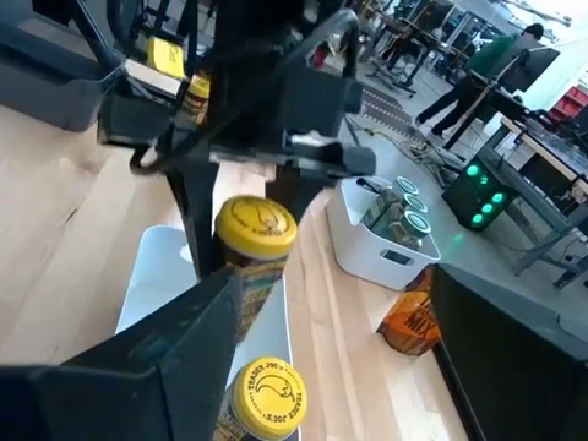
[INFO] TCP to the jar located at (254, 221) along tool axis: 12.6 centimeters
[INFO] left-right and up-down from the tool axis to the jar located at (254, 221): left by 3.4 centimeters, down by 3.0 centimeters
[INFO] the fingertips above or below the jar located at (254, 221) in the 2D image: below
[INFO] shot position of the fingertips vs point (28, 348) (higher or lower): higher
